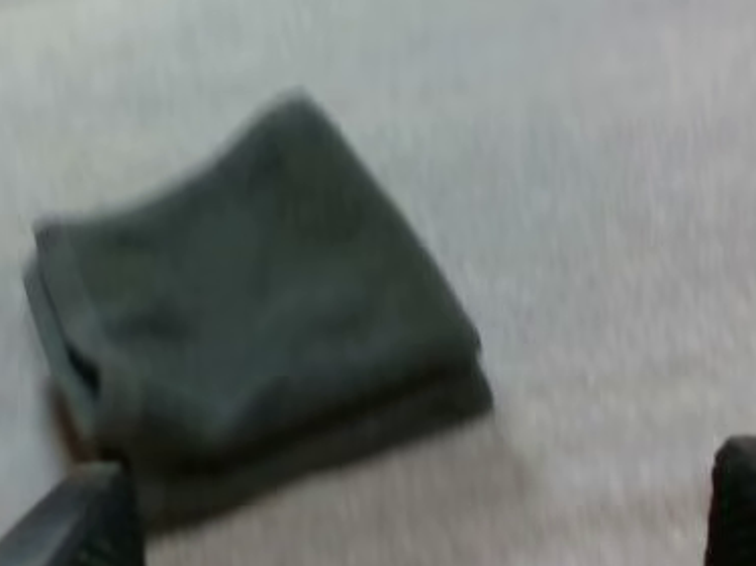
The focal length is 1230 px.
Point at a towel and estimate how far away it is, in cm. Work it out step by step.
Pixel: (251, 306)
Opposite edges: (67, 416), (417, 240)
Size in the image = √((417 - 67)² + (416 - 240)²) = 392 px
Physical size ≈ 14.5 cm
Depth = focal length × physical size / size in the image = 1230 × 14.5 / 392 = 45.5 cm
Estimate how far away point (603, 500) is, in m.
0.43
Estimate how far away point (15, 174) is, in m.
0.60
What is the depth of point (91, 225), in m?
0.51
